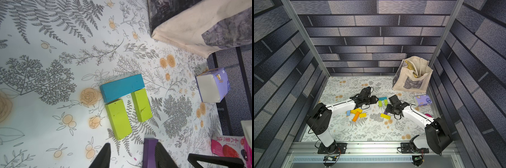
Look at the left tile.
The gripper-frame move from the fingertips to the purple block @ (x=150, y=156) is 3.6 cm to the right, 11.2 cm down and 6.1 cm forward.
